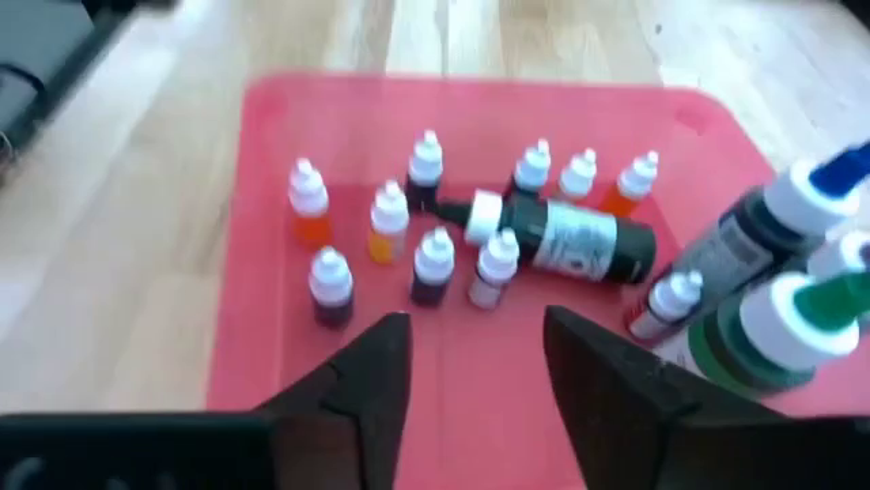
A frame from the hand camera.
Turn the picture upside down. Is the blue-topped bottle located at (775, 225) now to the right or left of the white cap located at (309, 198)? left
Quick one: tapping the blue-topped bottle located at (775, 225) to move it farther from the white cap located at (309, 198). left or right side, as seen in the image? left
